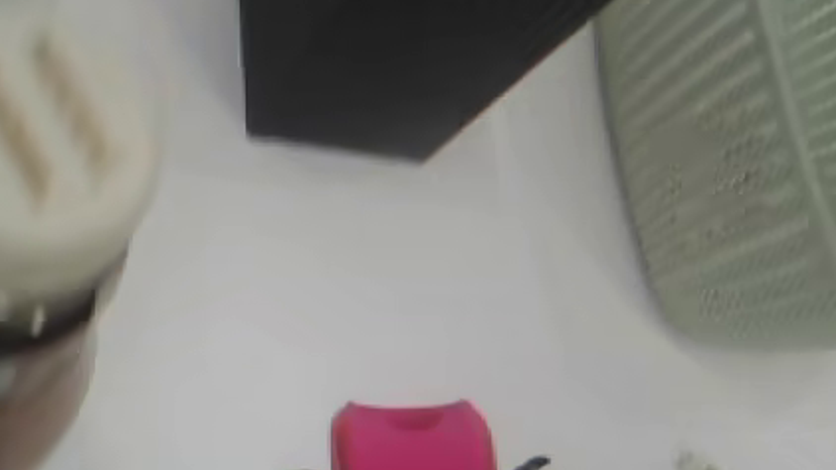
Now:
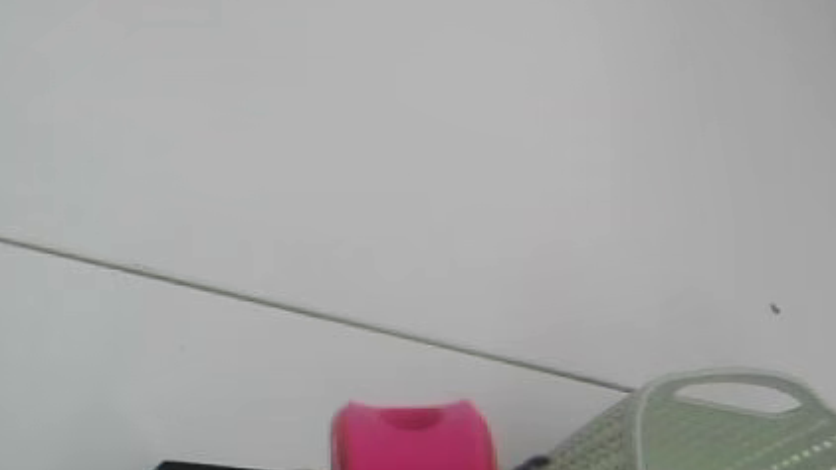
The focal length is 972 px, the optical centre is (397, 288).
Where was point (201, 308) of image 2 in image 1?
out of view
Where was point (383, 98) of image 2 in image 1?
out of view
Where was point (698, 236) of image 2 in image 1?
out of view
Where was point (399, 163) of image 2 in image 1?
out of view
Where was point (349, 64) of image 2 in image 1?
out of view
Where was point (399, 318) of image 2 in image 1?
out of view
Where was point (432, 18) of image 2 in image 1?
out of view
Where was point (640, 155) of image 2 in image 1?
out of view
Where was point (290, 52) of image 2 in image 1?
out of view
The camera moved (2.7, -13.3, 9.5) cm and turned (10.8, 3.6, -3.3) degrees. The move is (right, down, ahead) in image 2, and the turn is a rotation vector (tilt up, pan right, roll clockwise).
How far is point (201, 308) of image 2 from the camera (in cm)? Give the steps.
In image 1: out of view, so can't triangulate
Depth by eye ≈ 34.5 cm
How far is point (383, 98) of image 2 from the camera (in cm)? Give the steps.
In image 1: out of view, so can't triangulate
Depth by eye ≈ 45.4 cm
